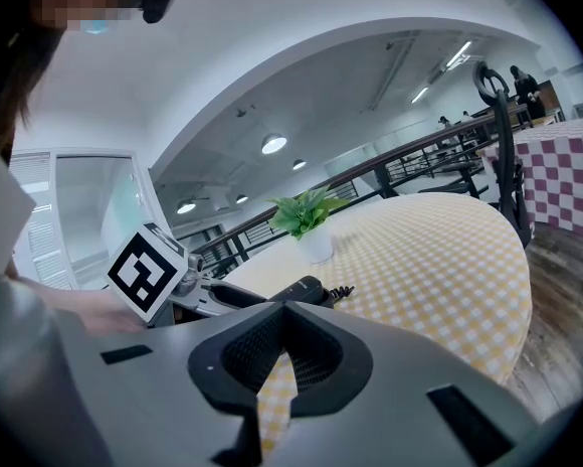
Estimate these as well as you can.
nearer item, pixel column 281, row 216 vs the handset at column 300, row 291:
The handset at column 300, row 291
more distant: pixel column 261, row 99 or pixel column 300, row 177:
Pixel column 300, row 177
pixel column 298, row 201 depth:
0.40 m
